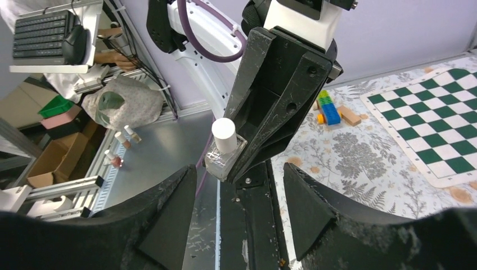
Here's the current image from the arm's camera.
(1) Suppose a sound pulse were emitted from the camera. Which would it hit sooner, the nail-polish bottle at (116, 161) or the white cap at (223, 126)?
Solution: the white cap
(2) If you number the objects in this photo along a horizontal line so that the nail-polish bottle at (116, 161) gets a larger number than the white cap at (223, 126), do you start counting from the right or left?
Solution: right
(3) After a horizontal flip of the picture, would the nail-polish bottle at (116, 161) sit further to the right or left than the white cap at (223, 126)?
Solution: right
